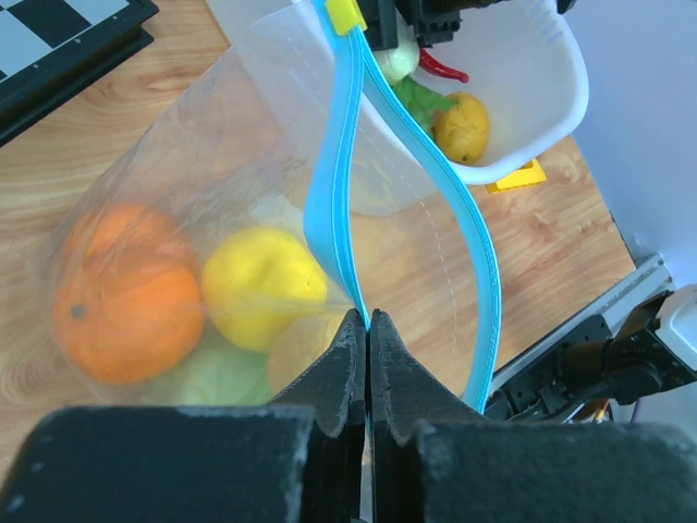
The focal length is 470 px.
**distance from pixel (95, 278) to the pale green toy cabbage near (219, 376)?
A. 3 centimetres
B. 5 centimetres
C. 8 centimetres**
C

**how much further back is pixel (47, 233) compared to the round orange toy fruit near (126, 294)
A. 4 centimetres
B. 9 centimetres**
B

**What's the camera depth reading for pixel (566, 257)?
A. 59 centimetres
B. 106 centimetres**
A

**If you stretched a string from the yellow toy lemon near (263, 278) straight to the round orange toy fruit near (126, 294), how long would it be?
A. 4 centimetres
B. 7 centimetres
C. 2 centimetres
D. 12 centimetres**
B

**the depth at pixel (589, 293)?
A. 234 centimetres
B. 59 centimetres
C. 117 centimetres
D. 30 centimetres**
B

